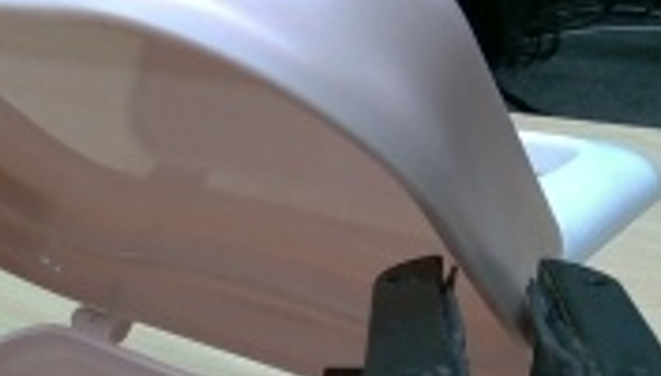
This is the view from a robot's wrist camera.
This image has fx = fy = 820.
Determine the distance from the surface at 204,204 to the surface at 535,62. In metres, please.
Just about 1.798 m.
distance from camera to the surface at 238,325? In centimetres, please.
I'd estimate 23.6 cm.
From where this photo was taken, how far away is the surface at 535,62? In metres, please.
Estimated at 1.908 m.
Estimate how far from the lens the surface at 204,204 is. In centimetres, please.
It's roughly 21.0 cm from the lens.
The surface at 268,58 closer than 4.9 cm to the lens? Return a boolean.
False
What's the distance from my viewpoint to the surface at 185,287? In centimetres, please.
It's roughly 24.1 cm from the lens.
